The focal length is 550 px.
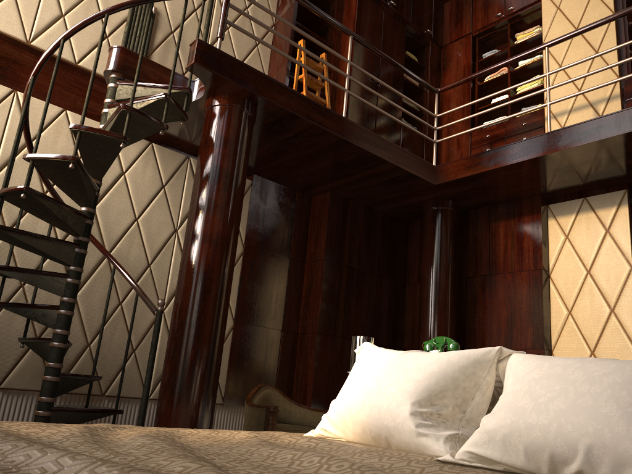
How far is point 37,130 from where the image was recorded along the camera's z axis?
3437mm

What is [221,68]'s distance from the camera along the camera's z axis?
3.16 metres

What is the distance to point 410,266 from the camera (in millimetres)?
5216

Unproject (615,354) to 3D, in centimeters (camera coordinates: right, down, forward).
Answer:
(205, 81, 376)

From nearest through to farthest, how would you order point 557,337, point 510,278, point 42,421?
point 42,421 < point 557,337 < point 510,278

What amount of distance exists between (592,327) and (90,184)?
3457 mm

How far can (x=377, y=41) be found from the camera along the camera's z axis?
517 centimetres

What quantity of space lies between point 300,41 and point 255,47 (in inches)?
16.8

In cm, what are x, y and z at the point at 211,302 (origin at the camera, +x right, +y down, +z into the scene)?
(-57, 36, 300)

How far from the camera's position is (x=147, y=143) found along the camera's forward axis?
12.9 ft

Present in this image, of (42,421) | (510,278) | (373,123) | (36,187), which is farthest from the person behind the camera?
(373,123)

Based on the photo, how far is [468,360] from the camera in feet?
4.47

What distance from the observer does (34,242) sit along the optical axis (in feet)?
9.16

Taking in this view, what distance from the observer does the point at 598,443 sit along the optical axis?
961 mm

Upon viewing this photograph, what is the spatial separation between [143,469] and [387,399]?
2.73 ft

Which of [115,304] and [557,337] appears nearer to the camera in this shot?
[115,304]

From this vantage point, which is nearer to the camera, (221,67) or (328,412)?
(328,412)

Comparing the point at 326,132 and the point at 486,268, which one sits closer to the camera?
the point at 326,132

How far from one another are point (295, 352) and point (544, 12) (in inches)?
147

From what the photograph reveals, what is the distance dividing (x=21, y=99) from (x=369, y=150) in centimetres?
228

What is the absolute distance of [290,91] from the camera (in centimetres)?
349

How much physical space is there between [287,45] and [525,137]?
2220mm

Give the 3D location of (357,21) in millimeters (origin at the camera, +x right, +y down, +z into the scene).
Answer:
(382, -1972, 5019)
